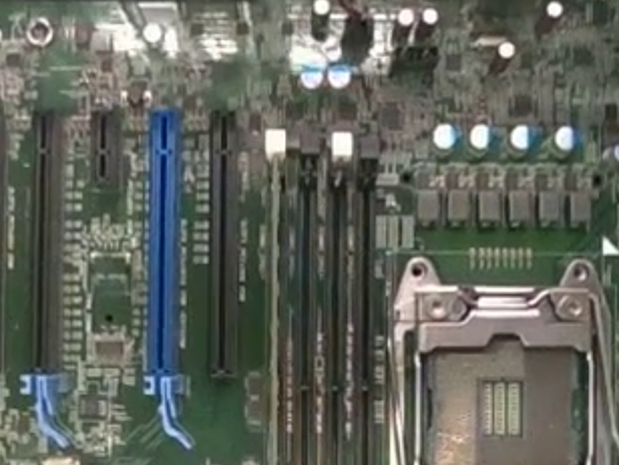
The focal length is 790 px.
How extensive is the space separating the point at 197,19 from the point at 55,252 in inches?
3.81

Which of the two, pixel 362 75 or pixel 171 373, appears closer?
pixel 171 373

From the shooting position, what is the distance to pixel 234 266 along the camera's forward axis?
0.276 metres

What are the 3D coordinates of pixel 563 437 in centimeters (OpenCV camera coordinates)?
(8.7, 7.0, 26.7)

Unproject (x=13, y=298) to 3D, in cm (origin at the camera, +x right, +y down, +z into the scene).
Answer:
(-10.4, 2.3, 27.4)

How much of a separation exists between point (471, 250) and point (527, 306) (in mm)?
27

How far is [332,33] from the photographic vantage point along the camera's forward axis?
291mm

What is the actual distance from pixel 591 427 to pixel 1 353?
205 millimetres

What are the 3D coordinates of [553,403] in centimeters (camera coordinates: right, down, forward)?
(8.4, 5.9, 26.9)

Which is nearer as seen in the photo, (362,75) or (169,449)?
(169,449)

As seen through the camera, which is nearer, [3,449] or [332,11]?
[3,449]

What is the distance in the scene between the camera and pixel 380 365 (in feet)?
0.889

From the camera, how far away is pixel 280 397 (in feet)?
0.881

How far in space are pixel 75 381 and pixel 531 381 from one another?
15.8 cm

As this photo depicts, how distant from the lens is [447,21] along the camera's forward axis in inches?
11.49

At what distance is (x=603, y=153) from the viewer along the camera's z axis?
285 millimetres

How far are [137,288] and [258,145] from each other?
0.214ft

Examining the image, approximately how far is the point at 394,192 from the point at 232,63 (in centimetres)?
7.3

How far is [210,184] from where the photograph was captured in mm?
280

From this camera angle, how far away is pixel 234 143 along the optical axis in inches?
10.94

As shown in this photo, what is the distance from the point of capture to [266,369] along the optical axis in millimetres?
270
